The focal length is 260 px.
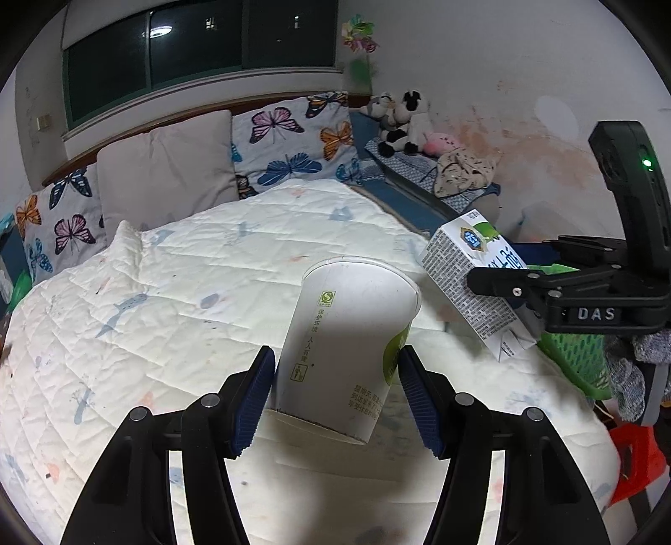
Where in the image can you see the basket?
[578, 360]

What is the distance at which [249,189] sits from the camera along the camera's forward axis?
3.024 feet

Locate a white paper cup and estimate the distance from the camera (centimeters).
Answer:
[347, 343], 10.7 centimeters

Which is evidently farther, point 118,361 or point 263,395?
point 118,361

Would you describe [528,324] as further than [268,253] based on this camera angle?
No

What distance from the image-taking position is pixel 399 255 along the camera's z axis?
316 millimetres

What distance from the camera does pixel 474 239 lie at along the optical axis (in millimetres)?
164

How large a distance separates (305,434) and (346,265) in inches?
5.05

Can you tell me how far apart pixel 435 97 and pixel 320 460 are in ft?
4.636

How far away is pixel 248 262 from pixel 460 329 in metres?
0.249

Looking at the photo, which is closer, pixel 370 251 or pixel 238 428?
pixel 238 428

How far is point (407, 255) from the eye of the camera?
317 mm

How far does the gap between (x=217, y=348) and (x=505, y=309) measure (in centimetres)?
23.6

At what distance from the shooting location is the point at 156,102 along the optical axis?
1.009m

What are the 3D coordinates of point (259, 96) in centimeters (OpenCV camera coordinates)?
(-49.6, -124.8, 132.2)

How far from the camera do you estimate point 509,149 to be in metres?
0.767

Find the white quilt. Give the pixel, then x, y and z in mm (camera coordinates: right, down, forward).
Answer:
(176, 293), at (-182, 10, 258)

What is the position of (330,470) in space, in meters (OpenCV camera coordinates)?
(-0.003, 0.130, 0.148)

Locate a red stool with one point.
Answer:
(637,457)

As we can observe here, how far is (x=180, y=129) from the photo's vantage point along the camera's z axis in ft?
2.301

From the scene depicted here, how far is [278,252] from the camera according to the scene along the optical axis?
1.026ft
